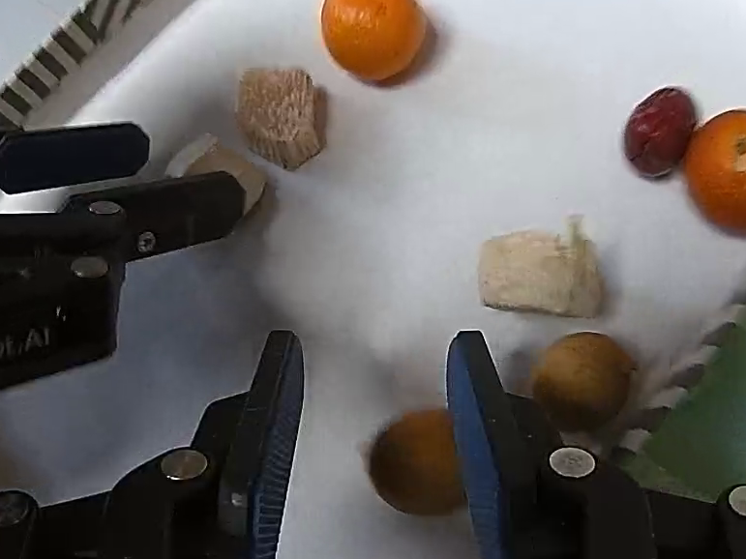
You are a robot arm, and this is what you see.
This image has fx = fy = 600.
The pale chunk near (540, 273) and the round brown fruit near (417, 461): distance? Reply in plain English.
roughly 2.0 in
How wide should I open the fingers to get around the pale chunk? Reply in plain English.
Something like 0.8 in.
